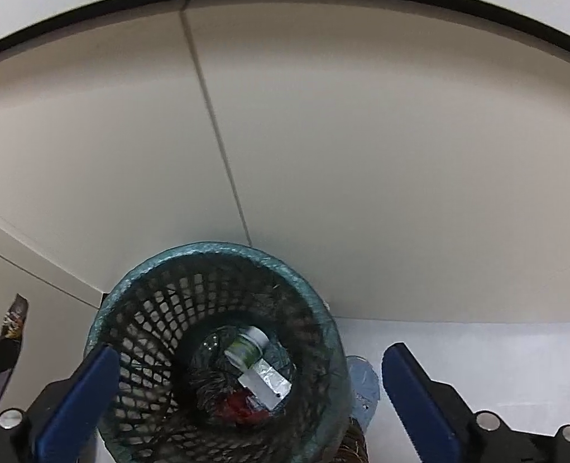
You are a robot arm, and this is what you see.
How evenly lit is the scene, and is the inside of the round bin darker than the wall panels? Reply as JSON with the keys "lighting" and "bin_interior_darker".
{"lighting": "uneven", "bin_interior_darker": true}
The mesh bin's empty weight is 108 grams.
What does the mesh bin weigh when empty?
The mesh bin weighs 108 grams when empty.
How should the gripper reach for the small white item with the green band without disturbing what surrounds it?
Come straight down through the open top, keeping clear of the rim and the thin plastic liner, and grip it gently by its sides.
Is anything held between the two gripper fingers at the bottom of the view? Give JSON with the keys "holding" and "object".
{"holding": false, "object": null}
Give me the difference in range between the spot at x=266, y=383 and the surface at x=488, y=193, the first being farther. (Unit: millimeters) Digits only.
259
Tell me the distance from the viewpoint to the surface at x=310, y=5. (Unit: millimeters) Digits only.
144
What is the depth value of the green label at x=247, y=347 (millimeters)? Digits only.
538
distance from camera to the surface at x=454, y=256 (millimeters)? Digits only.
386
